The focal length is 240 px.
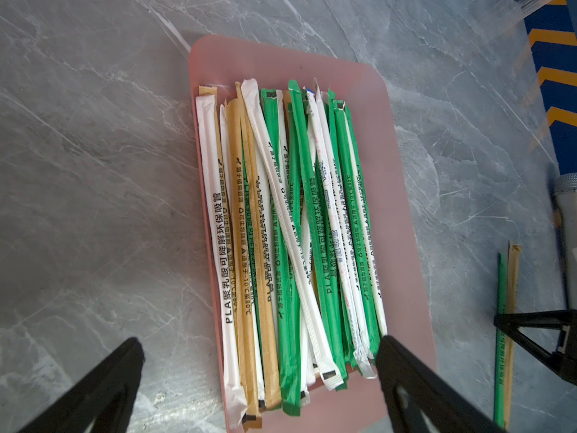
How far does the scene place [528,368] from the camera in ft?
1.213

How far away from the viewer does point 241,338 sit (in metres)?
0.178

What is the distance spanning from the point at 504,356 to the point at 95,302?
456 millimetres

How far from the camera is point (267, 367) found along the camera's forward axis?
0.597ft

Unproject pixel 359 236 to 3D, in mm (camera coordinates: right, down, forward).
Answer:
(66, 17, 240)

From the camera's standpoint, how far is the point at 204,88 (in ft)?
0.596

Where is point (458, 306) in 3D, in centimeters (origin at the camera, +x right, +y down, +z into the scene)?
(20.3, 10.1, 31.8)

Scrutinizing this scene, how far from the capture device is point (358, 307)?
0.220 m

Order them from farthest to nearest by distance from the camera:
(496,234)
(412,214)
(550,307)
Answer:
(550,307) → (496,234) → (412,214)

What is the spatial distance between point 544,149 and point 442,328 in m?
0.435

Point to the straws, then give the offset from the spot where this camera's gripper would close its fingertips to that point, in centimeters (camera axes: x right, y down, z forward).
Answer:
[297, 243], offset (1.6, -2.9, 10.1)

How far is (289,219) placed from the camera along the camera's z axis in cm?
19.6

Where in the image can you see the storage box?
[405,262]

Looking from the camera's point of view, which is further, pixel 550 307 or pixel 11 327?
pixel 550 307

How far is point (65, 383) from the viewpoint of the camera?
0.433 ft

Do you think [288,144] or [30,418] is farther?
[288,144]

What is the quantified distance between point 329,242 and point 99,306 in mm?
178

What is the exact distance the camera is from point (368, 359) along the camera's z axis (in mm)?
219

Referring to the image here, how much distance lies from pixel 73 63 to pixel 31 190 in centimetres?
8.9
